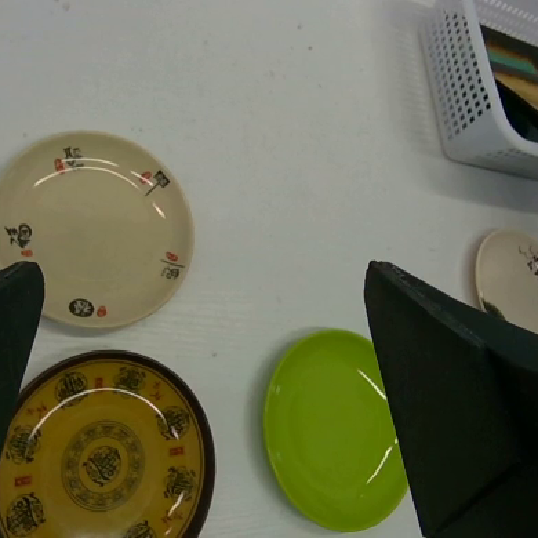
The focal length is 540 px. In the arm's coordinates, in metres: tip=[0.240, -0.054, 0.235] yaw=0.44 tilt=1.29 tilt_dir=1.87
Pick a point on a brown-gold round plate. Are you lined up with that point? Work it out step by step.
Brown-gold round plate: pixel (106, 455)
Spot straight below the gripper: (58, 359)
Gap right in the image ~ 0.040 m
Gap up in the image ~ -0.058 m
Image right, in the arm's axes = (cos(yaw), sin(yaw)) = (cos(0.44), sin(0.44)) = (0.905, 0.426)
Image up, in the arm's axes = (-sin(yaw), cos(yaw)) = (-0.426, 0.905)
Move = gap right * image right + gap up * image up = 0.040 * (0.905, 0.426) + (-0.058) * (-0.426, 0.905) = (0.061, -0.035) m
Target = tip + move = (0.240, -0.054) + (0.061, -0.035) = (0.301, -0.089) m
Distance to move = sqrt(0.061**2 + (-0.035)**2) = 0.070 m
Lined up (within 0.02 m)? 0.070 >= 0.02, so no
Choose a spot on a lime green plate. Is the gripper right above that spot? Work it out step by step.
Lime green plate: pixel (331, 440)
Spot straight below the gripper: (58, 359)
Gap right in the image ~ 0.222 m
Gap up in the image ~ -0.052 m
Image right, in the arm's axes = (cos(yaw), sin(yaw)) = (cos(0.44), sin(0.44)) = (0.905, 0.426)
Image up, in the arm's axes = (-sin(yaw), cos(yaw)) = (-0.426, 0.905)
Move = gap right * image right + gap up * image up = 0.222 * (0.905, 0.426) + (-0.052) * (-0.426, 0.905) = (0.223, 0.048) m
Target = tip + move = (0.240, -0.054) + (0.223, 0.048) = (0.463, -0.006) m
Distance to move = sqrt(0.223**2 + 0.048**2) = 0.228 m
Lined up (within 0.02 m)? 0.228 >= 0.02, so no
